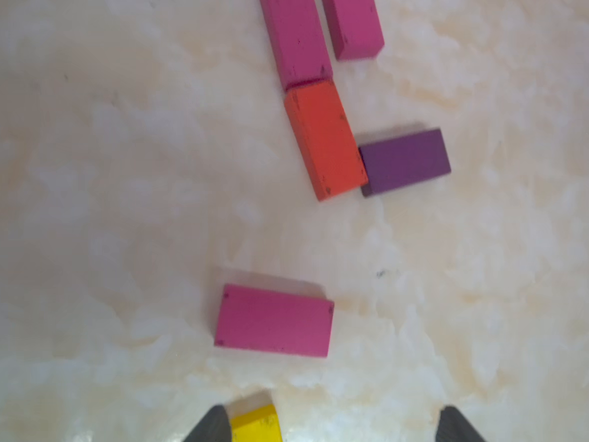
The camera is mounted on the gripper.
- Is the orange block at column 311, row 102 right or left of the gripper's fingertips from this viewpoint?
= left
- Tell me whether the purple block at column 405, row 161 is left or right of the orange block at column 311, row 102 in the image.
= right
